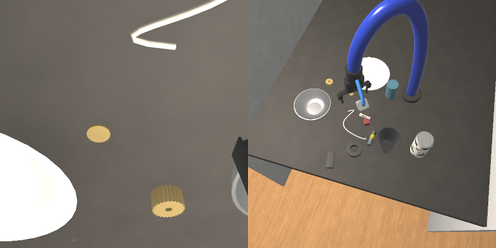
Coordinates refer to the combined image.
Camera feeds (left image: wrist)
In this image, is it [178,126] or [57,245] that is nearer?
[178,126]

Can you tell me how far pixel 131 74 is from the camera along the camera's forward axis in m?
0.17

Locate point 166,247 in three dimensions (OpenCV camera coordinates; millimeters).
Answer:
(63, 184, 371)

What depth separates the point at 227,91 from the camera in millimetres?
179

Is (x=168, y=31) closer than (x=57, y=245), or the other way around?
(x=168, y=31)

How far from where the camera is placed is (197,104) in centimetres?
18.7

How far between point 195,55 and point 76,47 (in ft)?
0.25

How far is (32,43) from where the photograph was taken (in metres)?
0.15

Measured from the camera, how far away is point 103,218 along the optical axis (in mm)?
306

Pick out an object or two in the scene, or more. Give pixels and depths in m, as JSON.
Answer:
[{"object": "plate", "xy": [14, 191], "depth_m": 0.255}, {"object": "coin", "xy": [98, 133], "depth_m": 0.204}, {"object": "gear", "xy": [167, 201], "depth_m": 0.245}]

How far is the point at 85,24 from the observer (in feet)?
0.48

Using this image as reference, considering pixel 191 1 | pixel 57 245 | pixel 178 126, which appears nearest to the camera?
pixel 191 1

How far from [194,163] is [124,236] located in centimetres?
17.2

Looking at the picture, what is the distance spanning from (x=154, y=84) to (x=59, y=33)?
0.07 metres

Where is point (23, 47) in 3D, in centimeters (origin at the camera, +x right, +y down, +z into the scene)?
(-6.1, -4.7, 15.5)

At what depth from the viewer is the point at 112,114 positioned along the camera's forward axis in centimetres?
19.3

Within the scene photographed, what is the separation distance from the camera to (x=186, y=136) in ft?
0.69

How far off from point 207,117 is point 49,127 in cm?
12.6
